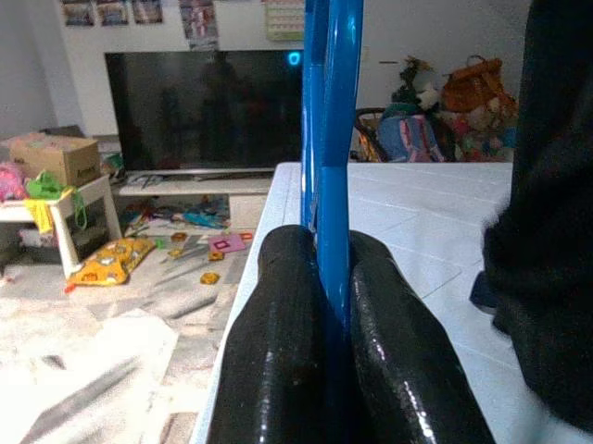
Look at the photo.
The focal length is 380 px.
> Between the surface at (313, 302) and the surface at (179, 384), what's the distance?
approx. 48.3 inches
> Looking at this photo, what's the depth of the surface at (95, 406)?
approx. 42.6 inches
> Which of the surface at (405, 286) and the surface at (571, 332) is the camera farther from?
the surface at (571, 332)
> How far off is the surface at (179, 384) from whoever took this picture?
approx. 44.7 inches
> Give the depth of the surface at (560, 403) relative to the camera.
approx. 7.3 inches
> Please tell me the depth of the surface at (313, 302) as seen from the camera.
approx. 2.6 inches
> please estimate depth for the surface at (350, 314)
approx. 2.8 inches
